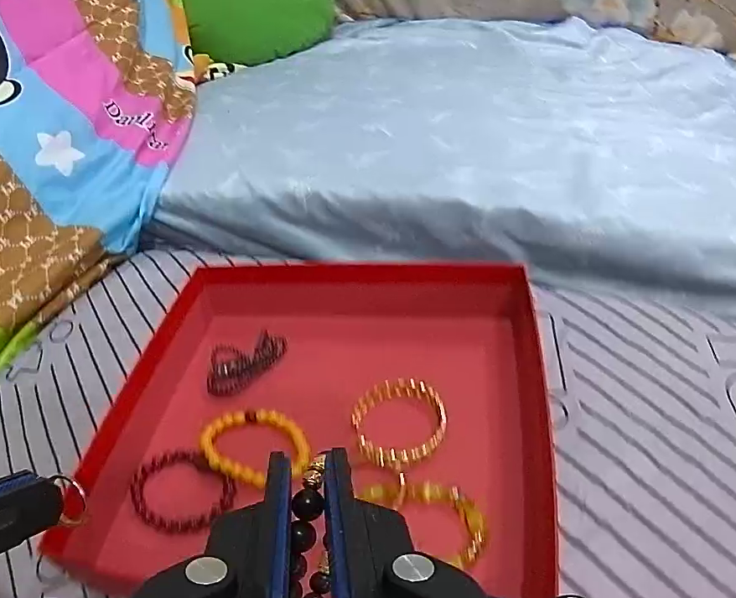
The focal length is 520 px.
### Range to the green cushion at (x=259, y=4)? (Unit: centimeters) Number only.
94.2

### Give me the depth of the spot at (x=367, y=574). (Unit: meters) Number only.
0.078

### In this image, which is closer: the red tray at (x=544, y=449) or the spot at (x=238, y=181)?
red tray at (x=544, y=449)

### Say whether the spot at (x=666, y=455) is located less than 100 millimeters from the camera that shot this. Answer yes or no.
no

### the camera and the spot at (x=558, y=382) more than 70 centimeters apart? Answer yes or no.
no

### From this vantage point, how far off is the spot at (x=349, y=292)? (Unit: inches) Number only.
14.7

